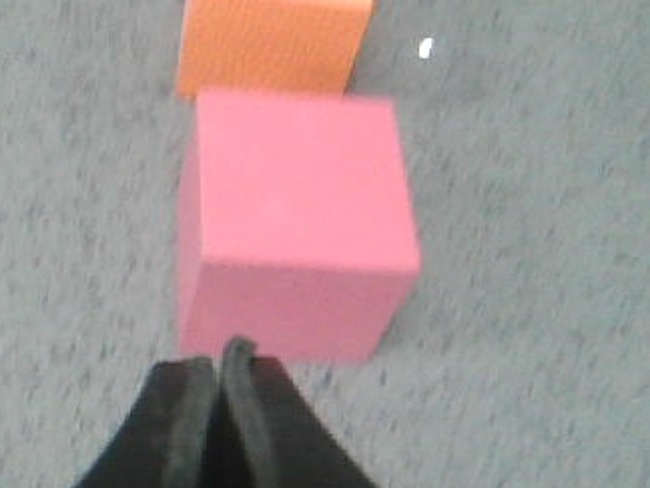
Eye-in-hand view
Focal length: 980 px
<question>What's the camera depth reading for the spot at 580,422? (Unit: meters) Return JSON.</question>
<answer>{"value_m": 0.322}</answer>
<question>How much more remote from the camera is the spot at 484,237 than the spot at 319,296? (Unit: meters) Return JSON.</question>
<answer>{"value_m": 0.080}</answer>
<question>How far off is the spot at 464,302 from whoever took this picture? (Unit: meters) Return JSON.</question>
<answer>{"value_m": 0.336}</answer>
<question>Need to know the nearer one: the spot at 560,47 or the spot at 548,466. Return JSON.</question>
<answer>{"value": "spot at 548,466"}</answer>
